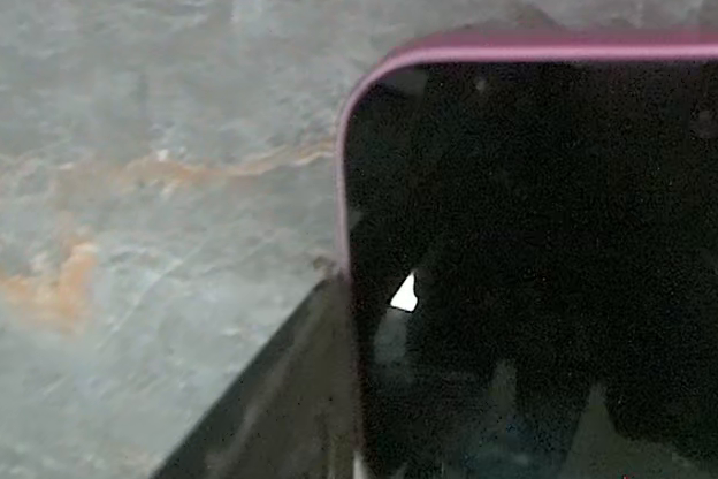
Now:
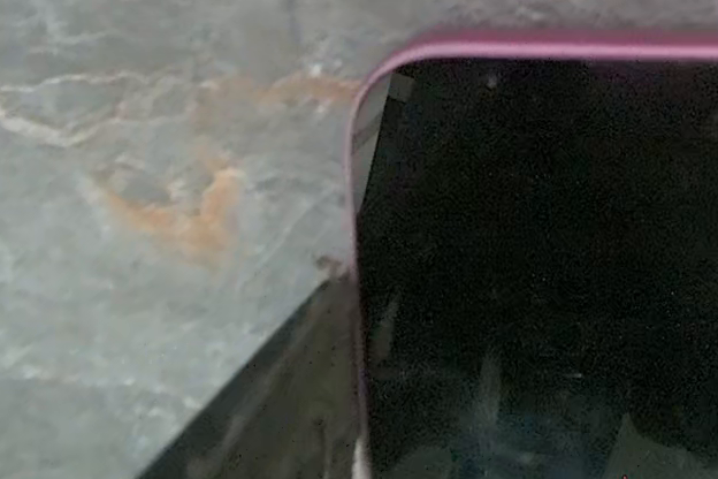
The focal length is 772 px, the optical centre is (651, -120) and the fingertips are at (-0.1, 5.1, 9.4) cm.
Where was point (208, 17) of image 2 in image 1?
[69, 106]
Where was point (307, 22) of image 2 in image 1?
[155, 111]
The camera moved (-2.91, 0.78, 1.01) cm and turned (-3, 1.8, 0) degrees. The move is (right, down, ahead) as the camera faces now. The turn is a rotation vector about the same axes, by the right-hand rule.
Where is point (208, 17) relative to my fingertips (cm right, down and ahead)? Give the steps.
In image 1: (69, 106)
Lens distortion: small
Corrected for the turn = (69, 106) rotated by (3, -1.8, 0) degrees = (39, 68)
Disparity in x = 39 − 208 = -169 px
Pixels from centre = 39 − 651 = -612 px
Depth = (focal length × move right − pixels from centre × move ahead) / disparity = (772 × (-2.91) − (-612) × 1.01) / (-169) = (-2246.52 − (-618.12)) / (-169) = -1628.4 / (-169) = 9.6 cm
Right of the camera = (x − centre x) × depth / focal length = (208 − 651) × 9.6 / 772 = -5.5 cm
Down from the camera = (y − centre y) × depth / focal length = (17 − (-120)) × 9.6 / 772 = 1.7 cm
From the fingertips = (right, down, depth) − fingertips = (-5.5, 1.7, 9.6) − (-0.1, 5.1, 9.4) = (-5.4, -3.4, 0.2) cm
Between the fingers? no
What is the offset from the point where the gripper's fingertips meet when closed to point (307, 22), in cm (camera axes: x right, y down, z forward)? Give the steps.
In image 1: (155, 111)
Lens distortion: small
Corrected for the turn = (155, 111) rotated by (3, -1.8, 0) degrees = (127, 72)
Disparity in x = 127 − 307 = -180 px
Pixels from centre = 127 − 651 = -524 px
Depth = (focal length × move right − pixels from centre × move ahead) / disparity = (772 × (-2.91) − (-524) × 1.01) / (-180) = (-2246.52 − (-529.24)) / (-180) = -1717.28 / (-180) = 9.5 cm
Right of the camera = (x − centre x) × depth / focal length = (307 − 651) × 9.5 / 772 = -4.2 cm
Down from the camera = (y − centre y) × depth / focal length = (22 − (-120)) × 9.5 / 772 = 1.7 cm
From the fingertips = (right, down, depth) − fingertips = (-4.2, 1.7, 9.5) − (-0.1, 5.1, 9.4) = (-4.1, -3.4, 0.1) cm
Between the fingers? no
